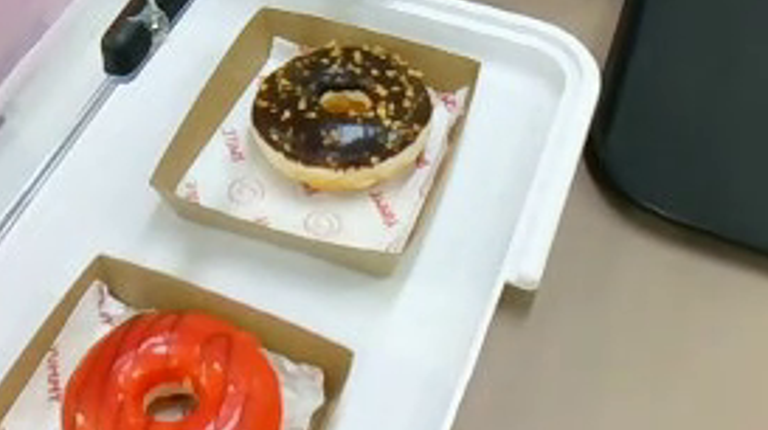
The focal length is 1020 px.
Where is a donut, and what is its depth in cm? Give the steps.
Position in the image: (173, 403)
Endpoints: (63, 413), (279, 413)
Span in pixels = 279 - 63 = 216 px
Real span ≈ 9.0 cm
Depth = focal length * real span / span in pixels = 1020 * 9.0 / 216 = 42.5 cm
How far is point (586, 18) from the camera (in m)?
0.61
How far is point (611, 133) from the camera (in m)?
0.55
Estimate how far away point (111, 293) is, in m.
0.47
